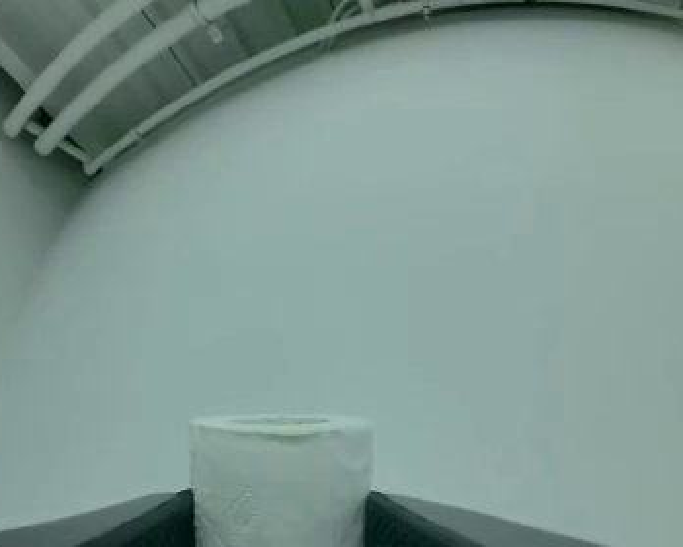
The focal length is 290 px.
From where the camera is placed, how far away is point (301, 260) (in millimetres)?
376

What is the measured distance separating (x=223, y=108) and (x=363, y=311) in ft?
3.30

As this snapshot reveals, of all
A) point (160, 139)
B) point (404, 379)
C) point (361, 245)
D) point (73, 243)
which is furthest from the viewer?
point (160, 139)

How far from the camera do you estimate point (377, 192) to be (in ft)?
1.40

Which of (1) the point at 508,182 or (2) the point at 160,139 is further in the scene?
(2) the point at 160,139

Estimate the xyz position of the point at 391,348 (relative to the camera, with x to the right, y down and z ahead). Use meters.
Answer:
(0.048, 0.068, 0.270)

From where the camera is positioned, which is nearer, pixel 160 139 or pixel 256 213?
pixel 256 213

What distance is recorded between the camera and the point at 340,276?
1.124 feet

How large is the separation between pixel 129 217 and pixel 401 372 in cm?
76.7

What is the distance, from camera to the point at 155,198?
677mm

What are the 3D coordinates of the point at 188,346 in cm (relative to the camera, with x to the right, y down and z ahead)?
(-19.4, 8.7, 33.4)

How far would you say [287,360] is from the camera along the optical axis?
28.7cm

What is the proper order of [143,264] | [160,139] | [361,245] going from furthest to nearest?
[160,139] > [143,264] > [361,245]

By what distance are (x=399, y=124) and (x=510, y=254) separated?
0.35 metres

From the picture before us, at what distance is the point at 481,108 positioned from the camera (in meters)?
0.53

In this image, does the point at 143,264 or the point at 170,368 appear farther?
the point at 143,264

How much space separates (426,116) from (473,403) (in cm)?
50.7

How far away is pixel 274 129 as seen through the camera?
2.250ft

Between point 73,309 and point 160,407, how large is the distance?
17.79 inches

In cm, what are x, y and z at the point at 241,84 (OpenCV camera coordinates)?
(-33.6, -71.6, 102.3)

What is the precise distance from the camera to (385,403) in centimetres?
23.7

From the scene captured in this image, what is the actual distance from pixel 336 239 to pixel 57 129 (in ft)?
4.27

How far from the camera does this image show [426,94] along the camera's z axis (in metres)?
0.61
